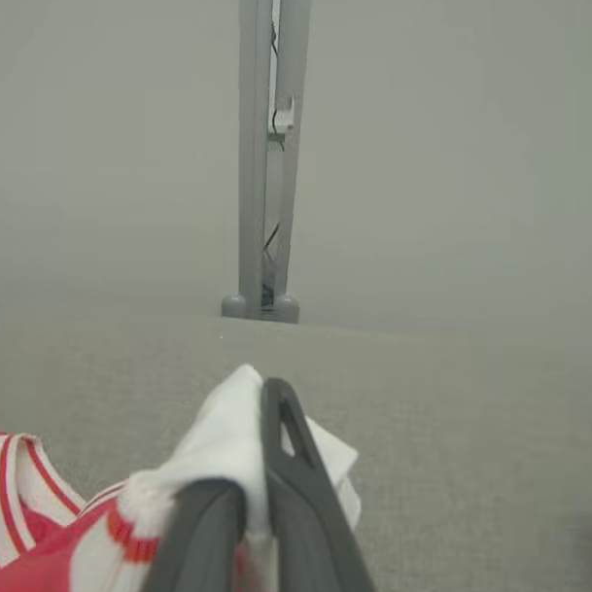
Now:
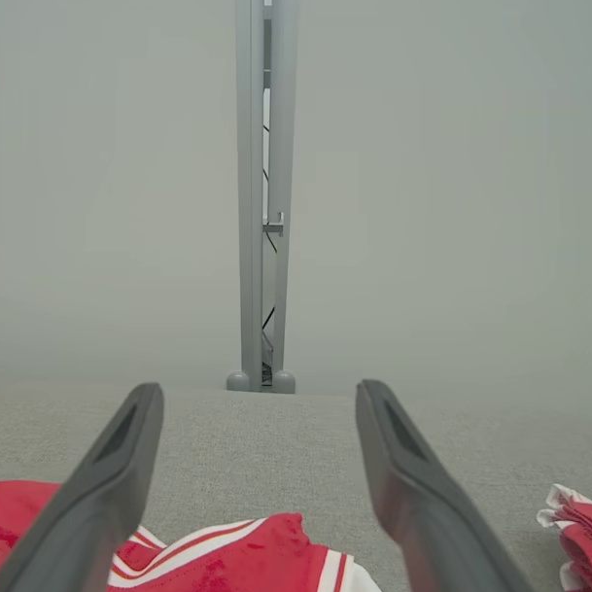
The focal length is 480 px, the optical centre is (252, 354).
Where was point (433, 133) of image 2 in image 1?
[488, 2]
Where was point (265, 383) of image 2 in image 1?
[266, 308]
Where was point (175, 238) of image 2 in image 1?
[162, 131]
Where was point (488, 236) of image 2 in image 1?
[541, 143]
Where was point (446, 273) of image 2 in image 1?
[485, 187]
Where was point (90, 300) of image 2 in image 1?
[65, 206]
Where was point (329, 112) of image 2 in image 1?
out of view
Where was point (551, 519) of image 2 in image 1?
out of view
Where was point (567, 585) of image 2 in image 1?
out of view
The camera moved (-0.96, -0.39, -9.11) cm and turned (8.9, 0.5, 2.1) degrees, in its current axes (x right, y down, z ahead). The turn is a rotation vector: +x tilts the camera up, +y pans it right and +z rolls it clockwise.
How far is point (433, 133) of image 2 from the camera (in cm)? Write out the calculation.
In image 1: (488, 2)
Lens distortion: too large to triangulate
Depth by eye ≈ 63.6 cm
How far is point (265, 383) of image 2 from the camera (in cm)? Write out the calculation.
In image 1: (266, 308)
Lens distortion: small
Without the rotation = (266, 308) rotated by (-8.9, -0.5, -2.1) degrees = (261, 382)
Parallax in x = 261 − 265 = -4 px, too small to triangulate
Depth by eye ≈ 83.6 cm
